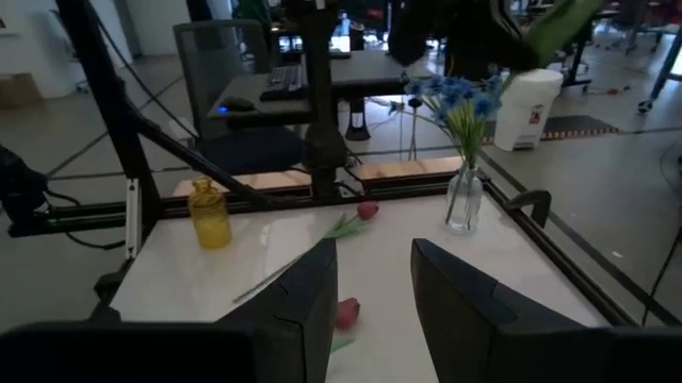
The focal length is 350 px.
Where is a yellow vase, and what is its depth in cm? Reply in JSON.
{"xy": [207, 203], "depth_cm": 60.5}
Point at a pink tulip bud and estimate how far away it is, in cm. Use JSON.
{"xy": [348, 306], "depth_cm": 47.7}
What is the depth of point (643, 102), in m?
3.728
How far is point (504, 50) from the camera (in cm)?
29.2
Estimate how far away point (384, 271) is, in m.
0.577
